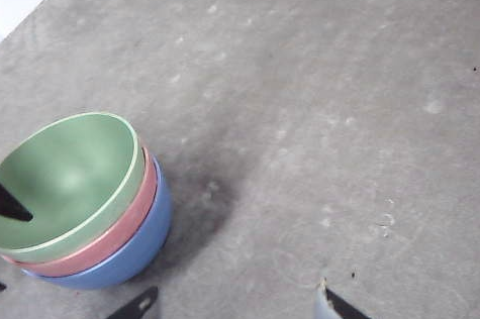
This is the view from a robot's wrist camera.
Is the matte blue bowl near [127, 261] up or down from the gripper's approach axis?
In the gripper's frame, pointing straight at the matte blue bowl near [127, 261] requires the gripper to move down.
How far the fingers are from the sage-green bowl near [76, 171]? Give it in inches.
The sage-green bowl near [76, 171] is located 13.9 inches from the end effector's fingertips.
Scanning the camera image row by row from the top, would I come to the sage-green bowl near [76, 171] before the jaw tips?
Yes.
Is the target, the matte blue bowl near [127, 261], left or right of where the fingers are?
The matte blue bowl near [127, 261] lies to the gripper's left.
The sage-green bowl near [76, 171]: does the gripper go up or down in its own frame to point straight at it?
For pointing at the sage-green bowl near [76, 171], the required vertical shift in the gripper frame is down.
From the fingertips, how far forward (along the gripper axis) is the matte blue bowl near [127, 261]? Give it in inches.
The fingertips would draw even with the matte blue bowl near [127, 261] after a forward move of 8.7 inches.
